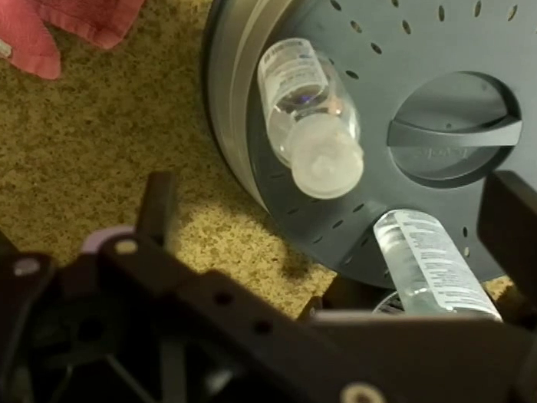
How wide is the cap at x=324, y=150, for grasping purposes? Measure in centimeters. Answer in JSON.
Answer: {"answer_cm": 2.3}
Depth of the white-capped bottle at x=307, y=104 from the viewer? Measure in centimeters. Answer in JSON.
Answer: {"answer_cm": 20.3}
Give the depth of the grey disc at x=478, y=16 relative to the camera. Measure in centimeters. Answer in JSON.
Answer: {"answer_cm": 26.1}
